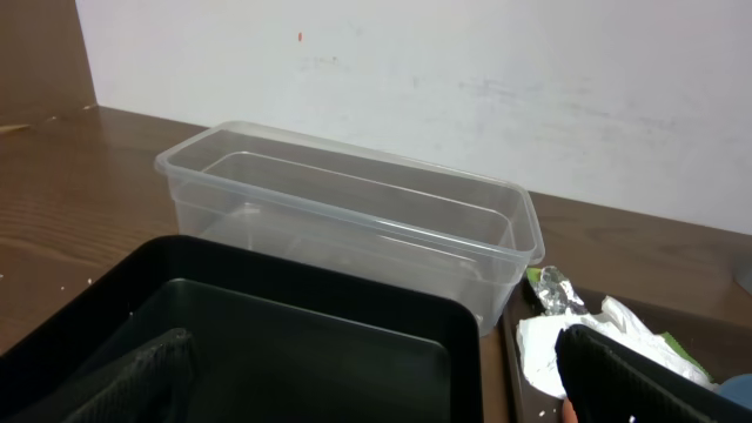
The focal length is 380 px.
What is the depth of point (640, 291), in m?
0.425
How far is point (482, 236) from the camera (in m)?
0.421
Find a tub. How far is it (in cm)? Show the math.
Position in the image: (351, 217)
Edge pixels: (169, 149), (524, 268)
Size in the image = sqrt((524 - 169)^2 + (268 - 149)^2) = 374 px
True size ≈ 31.4 cm
Depth = focal length * true size / size in the image = 380 * 31.4 / 374 = 31.9 cm
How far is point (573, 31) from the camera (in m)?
0.502
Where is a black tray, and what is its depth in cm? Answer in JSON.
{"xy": [294, 341], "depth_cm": 29.4}
